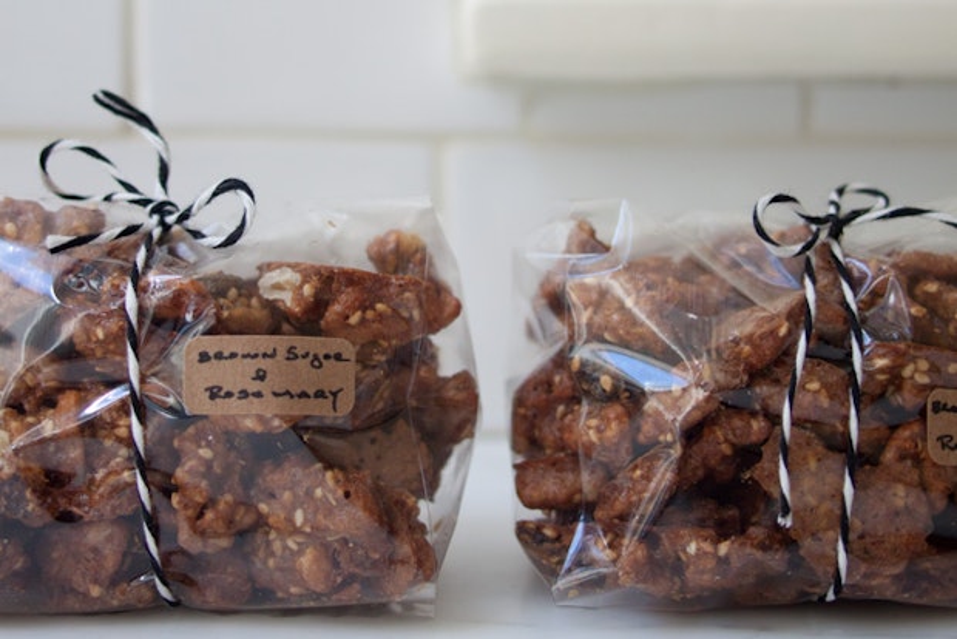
Can I get the width of the baker's twine bow at [142, 258]?
1. 4.5 centimetres
2. 7.0 centimetres
3. 3.0 centimetres
4. 1.9 centimetres
1
How long is the handwritten label at [269, 375], measured along its longest visible side?
1. 2.3 centimetres
2. 3.7 centimetres
2
Estimate the true distance between the candied walnut at [357, 301] and the baker's twine bow at [142, 258].
1. 2.8 centimetres
2. 4.9 centimetres
3. 1.6 centimetres
4. 8.6 centimetres
2
